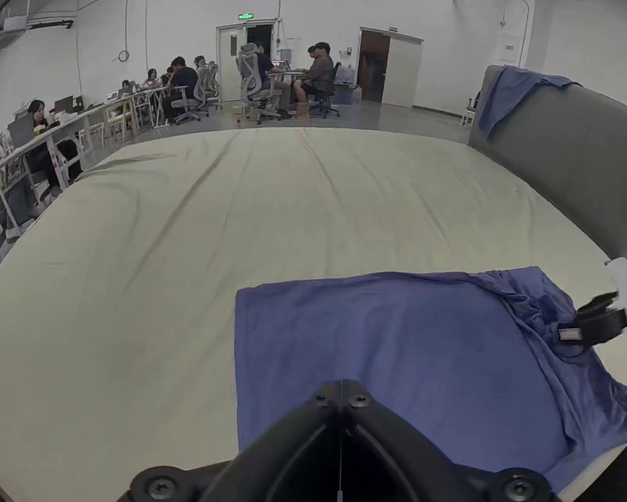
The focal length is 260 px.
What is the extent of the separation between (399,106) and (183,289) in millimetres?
7585

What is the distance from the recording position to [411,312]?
0.342m

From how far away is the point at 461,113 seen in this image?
249.39 inches

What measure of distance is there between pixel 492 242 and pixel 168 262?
0.664 m

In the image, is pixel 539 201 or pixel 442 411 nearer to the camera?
pixel 442 411

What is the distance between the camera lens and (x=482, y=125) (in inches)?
40.86

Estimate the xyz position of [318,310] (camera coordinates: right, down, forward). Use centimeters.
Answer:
(0.6, 8.0, 34.4)

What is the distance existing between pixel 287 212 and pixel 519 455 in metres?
0.571

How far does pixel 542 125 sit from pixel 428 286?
0.993 metres

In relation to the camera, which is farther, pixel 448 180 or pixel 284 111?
pixel 284 111

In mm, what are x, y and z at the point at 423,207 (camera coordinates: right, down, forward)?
(265, -110, 586)

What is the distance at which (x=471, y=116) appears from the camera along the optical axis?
16.776 feet

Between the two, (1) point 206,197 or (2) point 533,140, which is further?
(2) point 533,140

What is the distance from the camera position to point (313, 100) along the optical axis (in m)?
3.935

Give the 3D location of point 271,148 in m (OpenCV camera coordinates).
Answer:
(-0.155, -0.374, 0.895)

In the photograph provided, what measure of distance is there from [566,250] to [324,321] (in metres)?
0.710

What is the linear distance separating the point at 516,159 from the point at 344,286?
3.645 feet

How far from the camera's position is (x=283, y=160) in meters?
0.788

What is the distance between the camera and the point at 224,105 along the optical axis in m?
5.087

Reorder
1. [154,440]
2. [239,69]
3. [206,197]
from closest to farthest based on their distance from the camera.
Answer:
[154,440] < [206,197] < [239,69]

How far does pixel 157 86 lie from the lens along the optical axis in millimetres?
3609

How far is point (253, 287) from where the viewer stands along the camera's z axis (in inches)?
14.94

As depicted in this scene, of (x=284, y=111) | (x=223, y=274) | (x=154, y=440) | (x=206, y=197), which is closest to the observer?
(x=154, y=440)
